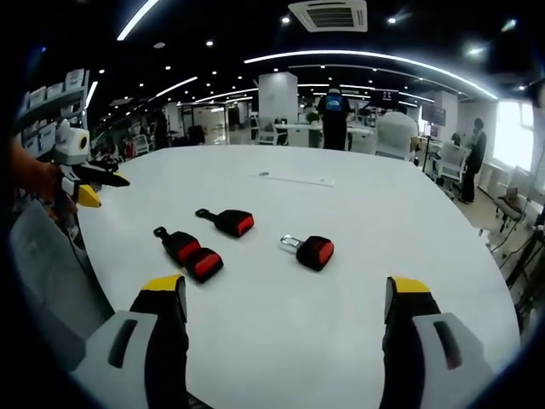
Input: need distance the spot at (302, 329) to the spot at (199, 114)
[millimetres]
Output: 6735
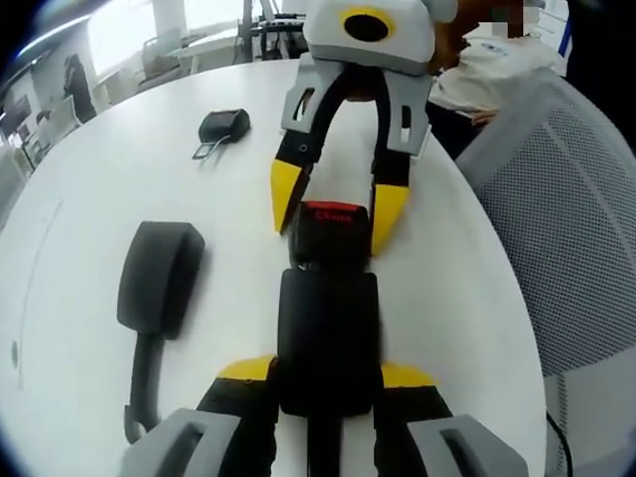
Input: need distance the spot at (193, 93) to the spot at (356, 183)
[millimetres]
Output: 402
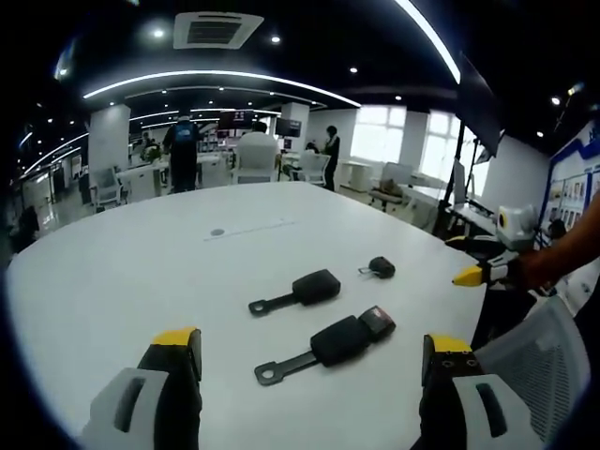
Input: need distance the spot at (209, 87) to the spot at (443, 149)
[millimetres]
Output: 5813
